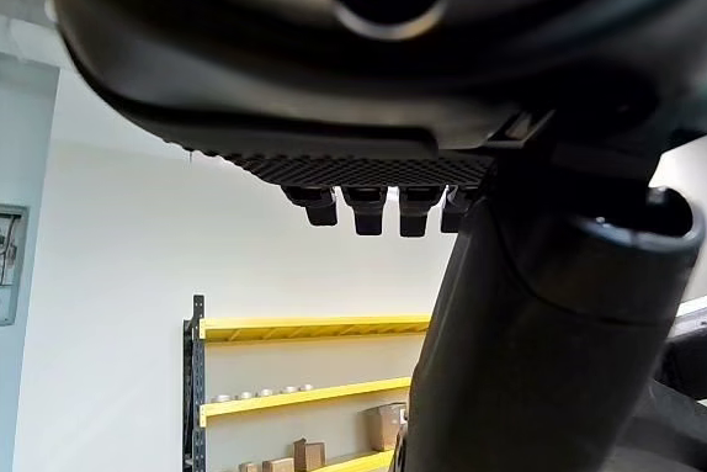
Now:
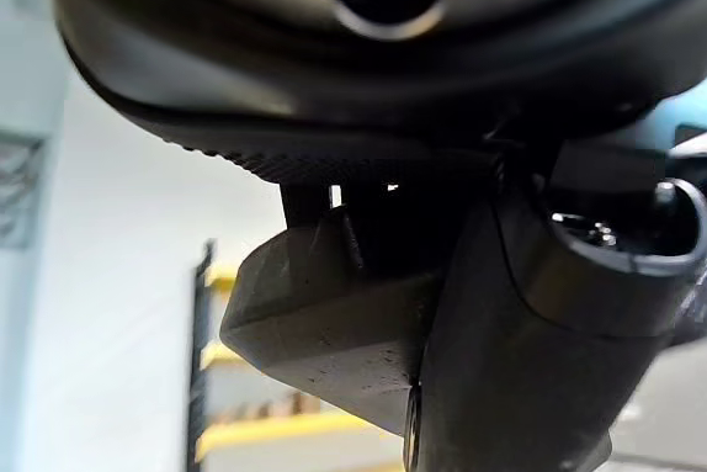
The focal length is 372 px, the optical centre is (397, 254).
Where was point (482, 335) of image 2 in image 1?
on the gripper
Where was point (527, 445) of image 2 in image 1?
on the gripper
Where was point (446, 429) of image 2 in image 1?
on the gripper
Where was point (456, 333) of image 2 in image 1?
on the gripper
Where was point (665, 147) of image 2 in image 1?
on the gripper
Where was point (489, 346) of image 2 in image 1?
on the gripper
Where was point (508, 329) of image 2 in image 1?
on the gripper
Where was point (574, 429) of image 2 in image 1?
on the gripper
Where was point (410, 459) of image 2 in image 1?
on the gripper
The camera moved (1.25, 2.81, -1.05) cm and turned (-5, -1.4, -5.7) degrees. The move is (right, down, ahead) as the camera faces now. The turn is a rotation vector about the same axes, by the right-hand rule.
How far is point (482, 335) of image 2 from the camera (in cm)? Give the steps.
Match in image 1: it moves with the camera, so can't triangulate
Depth by eye ~ 7.0 cm
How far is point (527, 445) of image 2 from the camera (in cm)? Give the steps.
Match in image 1: it moves with the camera, so can't triangulate
Depth by eye ~ 7.9 cm
